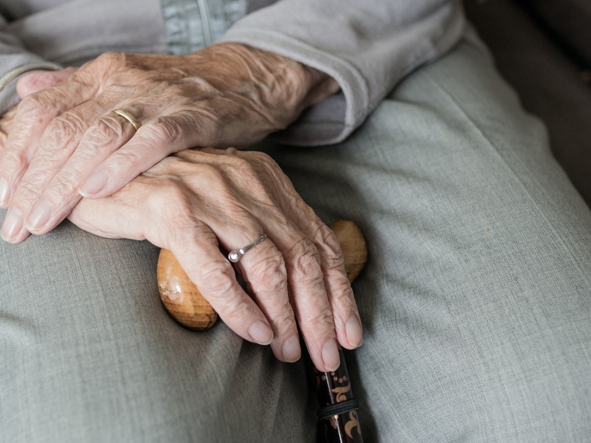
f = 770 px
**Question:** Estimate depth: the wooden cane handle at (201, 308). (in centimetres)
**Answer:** 42.0 centimetres from the camera.

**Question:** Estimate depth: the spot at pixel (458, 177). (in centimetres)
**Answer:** 50.2 centimetres from the camera.

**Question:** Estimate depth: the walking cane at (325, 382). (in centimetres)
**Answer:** 45.1 centimetres from the camera.

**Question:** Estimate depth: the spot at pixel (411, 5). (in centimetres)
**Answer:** 59.6 centimetres from the camera.

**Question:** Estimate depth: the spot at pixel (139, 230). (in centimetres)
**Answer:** 42.6 centimetres from the camera.

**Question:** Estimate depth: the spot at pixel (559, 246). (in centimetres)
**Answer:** 45.7 centimetres from the camera.

